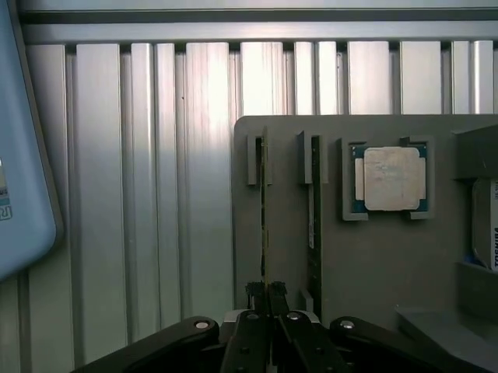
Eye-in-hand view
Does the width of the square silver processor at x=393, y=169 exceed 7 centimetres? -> No.
